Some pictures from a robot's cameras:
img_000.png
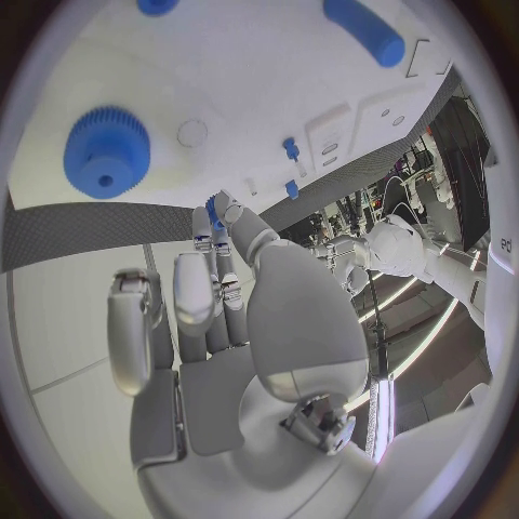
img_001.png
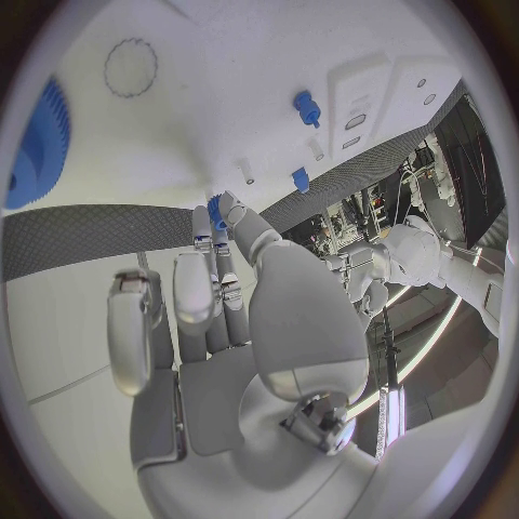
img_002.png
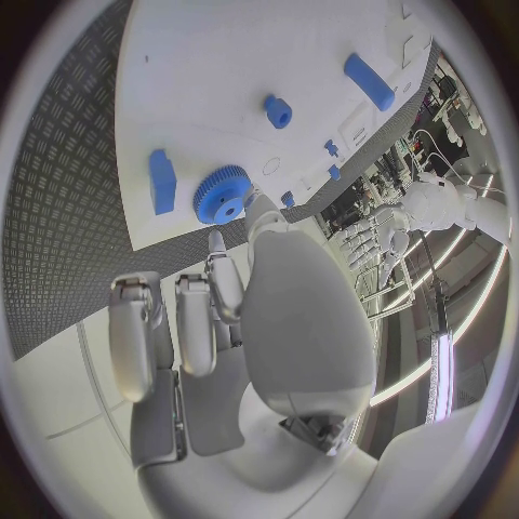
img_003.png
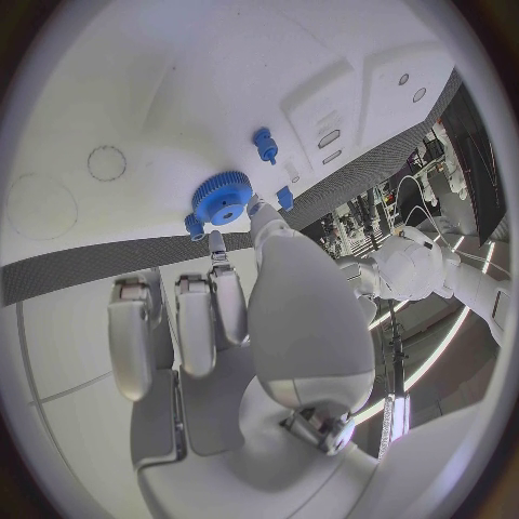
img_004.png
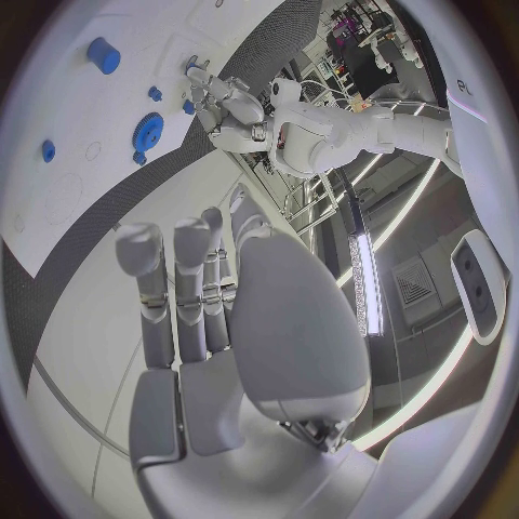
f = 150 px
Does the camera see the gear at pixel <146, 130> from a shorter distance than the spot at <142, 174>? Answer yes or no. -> Yes.
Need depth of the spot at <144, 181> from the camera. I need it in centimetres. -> 29.7
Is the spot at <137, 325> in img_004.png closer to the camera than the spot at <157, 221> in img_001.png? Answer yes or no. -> No.
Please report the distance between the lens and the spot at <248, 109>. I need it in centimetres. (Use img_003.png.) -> 7.0
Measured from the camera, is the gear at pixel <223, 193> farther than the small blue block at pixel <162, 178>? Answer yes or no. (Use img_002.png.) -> Yes.
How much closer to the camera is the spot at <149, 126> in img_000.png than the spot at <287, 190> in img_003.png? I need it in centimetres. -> 12.5
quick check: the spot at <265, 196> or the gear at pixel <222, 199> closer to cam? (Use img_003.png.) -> gear at pixel <222, 199>
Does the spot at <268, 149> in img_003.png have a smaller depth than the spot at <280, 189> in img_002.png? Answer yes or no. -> Yes.
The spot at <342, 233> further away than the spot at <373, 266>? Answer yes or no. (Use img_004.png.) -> Yes.
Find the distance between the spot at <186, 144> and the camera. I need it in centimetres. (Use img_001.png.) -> 8.2
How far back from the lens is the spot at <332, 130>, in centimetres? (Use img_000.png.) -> 13.1
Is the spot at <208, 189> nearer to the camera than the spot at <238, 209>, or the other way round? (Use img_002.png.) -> spot at <208, 189>
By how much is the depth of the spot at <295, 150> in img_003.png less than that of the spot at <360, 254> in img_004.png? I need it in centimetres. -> 43.2
